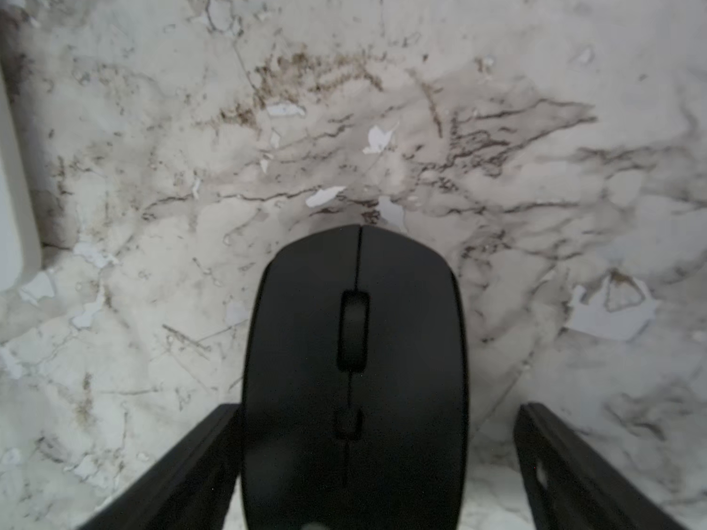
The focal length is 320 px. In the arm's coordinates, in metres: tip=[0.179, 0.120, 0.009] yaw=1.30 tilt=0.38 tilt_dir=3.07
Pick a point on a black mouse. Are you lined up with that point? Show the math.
Black mouse: pixel (352, 357)
Going straight down, the gripper lands at: (388, 428)
Offset right in the image ≈ -0.008 m
Offset up in the image ≈ 0.026 m
Image right, in the arm's axes = (cos(yaw), sin(yaw)) = (cos(1.30), sin(1.30)) = (0.267, 0.964)
Image up, in the arm's axes = (-sin(yaw), cos(yaw)) = (-0.964, 0.267)
Move = offset right * image right + offset up * image up = -0.008 * (0.267, 0.964) + 0.026 * (-0.964, 0.267) = (-0.027, -0.001) m
New position = tip + move = (0.179, 0.120) + (-0.027, -0.001) = (0.152, 0.119) m
Distance to move = sqrt((-0.027)^2 + (-0.001)^2) = 0.027 m
Lined up (within 0.02 m)? 0.027 >= 0.02, so no
